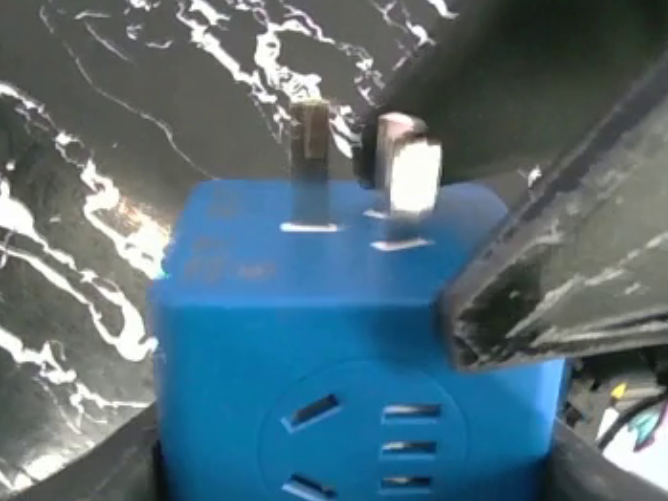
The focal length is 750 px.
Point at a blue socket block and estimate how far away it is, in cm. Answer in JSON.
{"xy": [353, 475], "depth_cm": 11.1}
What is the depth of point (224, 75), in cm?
40.4
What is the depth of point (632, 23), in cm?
12.2
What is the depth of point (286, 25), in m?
0.433
